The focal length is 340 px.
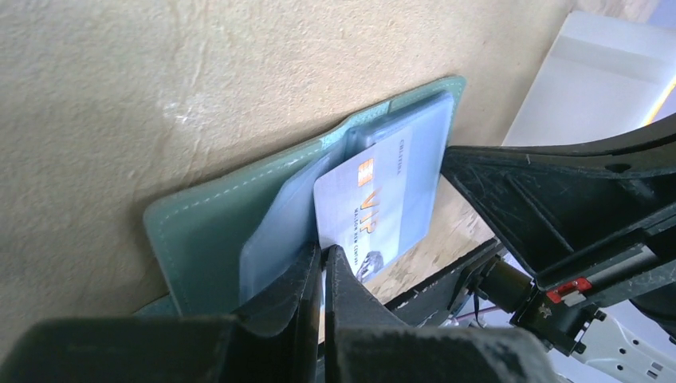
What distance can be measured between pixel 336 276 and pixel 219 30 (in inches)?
2.87

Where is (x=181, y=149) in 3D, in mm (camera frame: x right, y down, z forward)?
(-43, -12, 90)

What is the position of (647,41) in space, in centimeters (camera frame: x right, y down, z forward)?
(19.7, -9.9, 21.9)

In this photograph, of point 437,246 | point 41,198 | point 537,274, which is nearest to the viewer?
point 41,198

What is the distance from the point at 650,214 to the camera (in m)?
0.148

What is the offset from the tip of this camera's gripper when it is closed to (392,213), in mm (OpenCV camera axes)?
(33, -15, 25)

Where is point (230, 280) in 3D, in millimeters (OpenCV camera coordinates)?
(-40, 30, 121)

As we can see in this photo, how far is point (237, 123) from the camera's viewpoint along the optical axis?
0.098m

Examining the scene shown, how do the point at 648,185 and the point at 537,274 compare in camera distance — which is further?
the point at 537,274

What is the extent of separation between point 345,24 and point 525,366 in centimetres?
10.6

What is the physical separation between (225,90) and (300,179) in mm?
39

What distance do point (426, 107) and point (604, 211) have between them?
10.0cm

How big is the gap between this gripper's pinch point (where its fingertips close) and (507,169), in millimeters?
103

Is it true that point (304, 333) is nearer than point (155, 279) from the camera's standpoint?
Yes

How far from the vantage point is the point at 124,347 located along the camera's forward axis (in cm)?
3.2

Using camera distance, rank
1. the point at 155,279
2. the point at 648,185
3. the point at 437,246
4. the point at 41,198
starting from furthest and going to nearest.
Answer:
the point at 437,246 > the point at 648,185 > the point at 155,279 > the point at 41,198

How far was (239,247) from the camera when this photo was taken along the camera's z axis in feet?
0.383

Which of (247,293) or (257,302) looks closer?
(257,302)

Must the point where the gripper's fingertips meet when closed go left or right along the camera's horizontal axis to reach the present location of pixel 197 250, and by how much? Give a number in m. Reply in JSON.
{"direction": "left", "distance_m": 0.037}

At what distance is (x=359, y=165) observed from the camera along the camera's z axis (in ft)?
0.437

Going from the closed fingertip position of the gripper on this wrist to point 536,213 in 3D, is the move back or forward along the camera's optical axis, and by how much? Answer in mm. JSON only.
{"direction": "forward", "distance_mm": 29}

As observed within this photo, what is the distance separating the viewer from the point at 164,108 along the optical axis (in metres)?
0.082

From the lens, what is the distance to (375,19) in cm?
11.7

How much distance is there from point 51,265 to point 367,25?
0.370 ft

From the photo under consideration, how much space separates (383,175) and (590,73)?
0.201 m

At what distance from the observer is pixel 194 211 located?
9.7 centimetres

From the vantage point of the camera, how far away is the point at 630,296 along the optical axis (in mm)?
157
